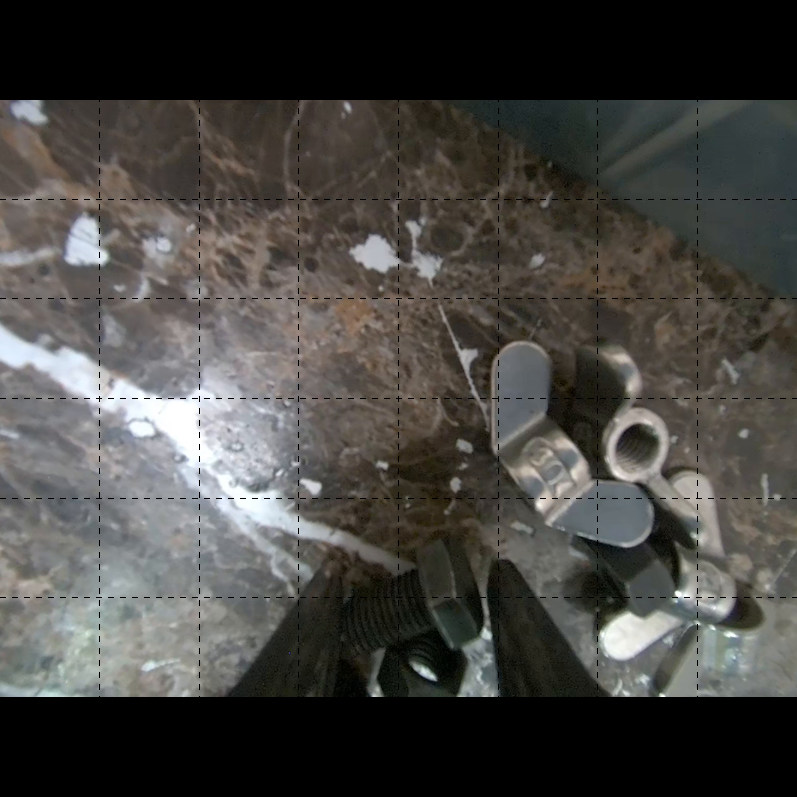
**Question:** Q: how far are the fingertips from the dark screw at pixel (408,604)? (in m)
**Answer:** About 0.007 meters

